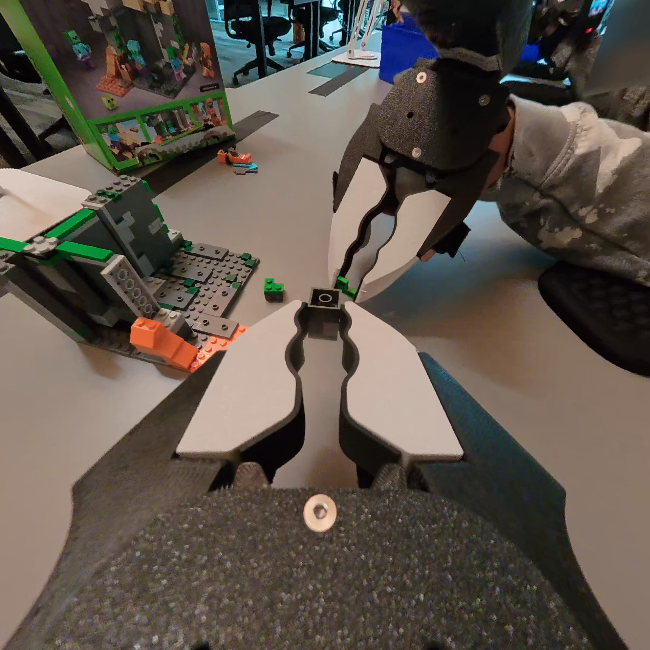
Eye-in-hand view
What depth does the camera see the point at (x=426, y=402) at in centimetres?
7.6 centimeters

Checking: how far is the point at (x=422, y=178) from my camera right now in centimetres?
19.1 centimeters

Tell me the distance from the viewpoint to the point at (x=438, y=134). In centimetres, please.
16.7 centimeters

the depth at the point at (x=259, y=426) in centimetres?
6.8 centimeters

